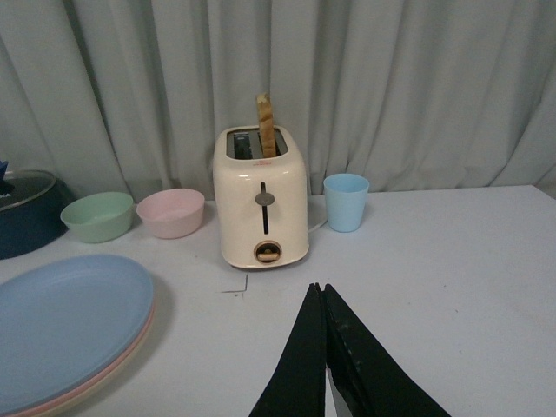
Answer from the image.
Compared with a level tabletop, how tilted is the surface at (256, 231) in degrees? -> Approx. 88 deg.
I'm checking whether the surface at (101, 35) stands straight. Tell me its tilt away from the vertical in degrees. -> Approx. 3 deg.
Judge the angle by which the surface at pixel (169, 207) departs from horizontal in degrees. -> Approx. 48 deg.
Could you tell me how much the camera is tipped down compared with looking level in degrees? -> Approx. 29 deg.
